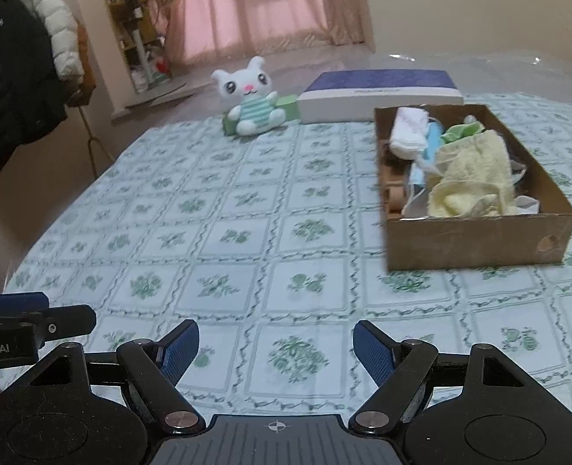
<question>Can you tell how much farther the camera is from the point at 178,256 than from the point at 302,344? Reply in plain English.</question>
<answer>Around 5.2 inches deeper.</answer>
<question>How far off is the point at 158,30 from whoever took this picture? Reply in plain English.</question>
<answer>Somewhere near 76.8 inches.</answer>
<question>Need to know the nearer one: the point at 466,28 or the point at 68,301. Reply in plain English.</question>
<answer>The point at 68,301, I think.</answer>
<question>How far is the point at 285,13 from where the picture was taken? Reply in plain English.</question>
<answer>Looks like 72.9 inches.</answer>
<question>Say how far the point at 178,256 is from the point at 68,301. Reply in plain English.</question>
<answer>That's roughly 7.1 inches.</answer>
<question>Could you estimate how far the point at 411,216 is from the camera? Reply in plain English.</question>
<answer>Around 14.4 inches.</answer>
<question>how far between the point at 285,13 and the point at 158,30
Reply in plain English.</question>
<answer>Roughly 37.0 inches.</answer>
